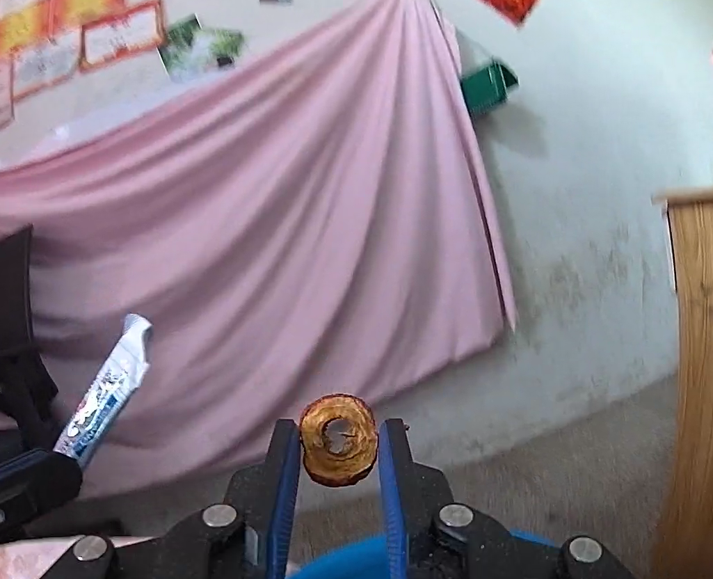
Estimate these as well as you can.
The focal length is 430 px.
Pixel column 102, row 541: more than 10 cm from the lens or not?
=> No
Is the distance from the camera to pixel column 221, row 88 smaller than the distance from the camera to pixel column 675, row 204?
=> No
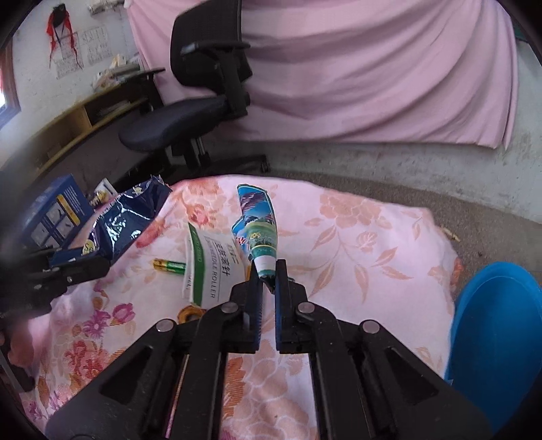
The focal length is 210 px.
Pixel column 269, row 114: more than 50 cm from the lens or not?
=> Yes
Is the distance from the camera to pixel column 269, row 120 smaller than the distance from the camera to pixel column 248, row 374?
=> No
